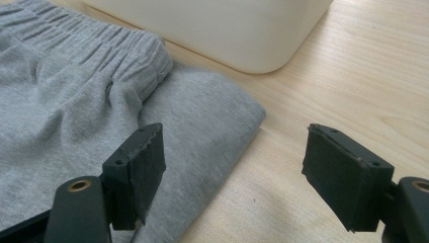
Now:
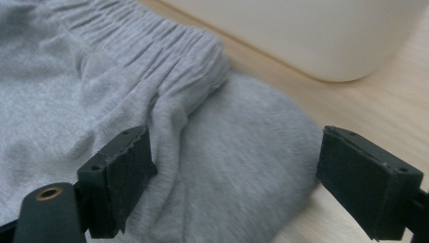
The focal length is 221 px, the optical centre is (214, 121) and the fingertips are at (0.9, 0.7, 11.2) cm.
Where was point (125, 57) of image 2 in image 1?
[79, 57]
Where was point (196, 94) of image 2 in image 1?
[145, 79]
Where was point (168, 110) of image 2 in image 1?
[122, 90]
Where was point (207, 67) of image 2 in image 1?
[152, 57]
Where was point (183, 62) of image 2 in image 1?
[130, 55]
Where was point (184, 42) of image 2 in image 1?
[130, 40]
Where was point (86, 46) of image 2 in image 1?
[40, 52]
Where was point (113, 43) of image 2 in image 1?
[66, 47]
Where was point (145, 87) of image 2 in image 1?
[100, 76]
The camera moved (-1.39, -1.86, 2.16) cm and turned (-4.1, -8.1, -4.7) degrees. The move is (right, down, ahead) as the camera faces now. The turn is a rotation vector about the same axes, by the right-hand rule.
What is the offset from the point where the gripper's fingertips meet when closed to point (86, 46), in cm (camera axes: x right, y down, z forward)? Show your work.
Same point in image 1: (40, 52)
Lens distortion: small
With the camera's turn undone = (40, 52) rotated by (4.1, 8.1, 4.7) degrees = (88, 29)
Shift in y = 29 - 46 = -17 px
Pixels from centre = 29 - 121 = -92 px
Depth = (focal length · move down - pixels from centre · move ahead) / shift = (221 · (-1.86) - (-92) · 2.16) / (-17) = (-411.06 - (-198.72)) / (-17) = -212.34 / (-17) = 12.5 cm
Right of the camera = (x - centre x) · depth / focal length = (86 - 214) · 12.5 / 221 = -7.2 cm
Down from the camera = (y - centre y) · depth / focal length = (46 - 121) · 12.5 / 221 = -4.2 cm
Offset = (right, down, depth) - fingertips = (-7.2, -4.2, 12.5) - (0.9, 0.7, 11.2) = (-8.1, -4.9, 1.3) cm
Is that point where the fingertips would close? no
